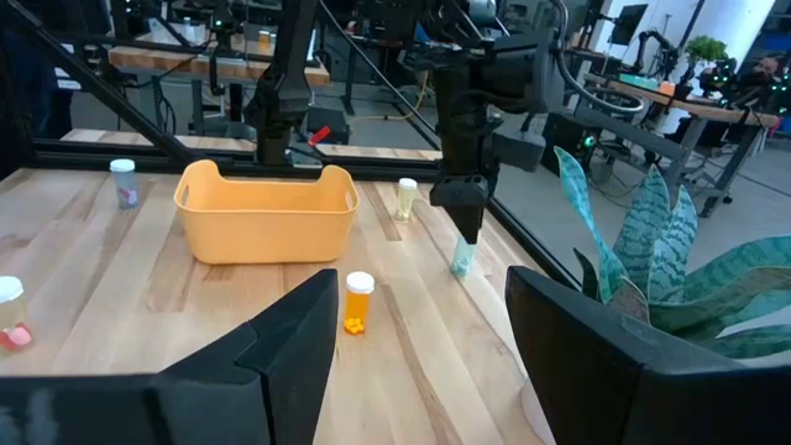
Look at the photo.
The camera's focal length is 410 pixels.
<question>How far is the orange bottle at pixel (359, 278) displaced sideways from the gripper fingers?</question>
<answer>Left 44 millimeters.</answer>
<question>How far forward along the gripper's pointing direction does the orange bottle at pixel (359, 278) sit relative to the gripper's fingertips?</question>
<answer>~241 millimeters.</answer>
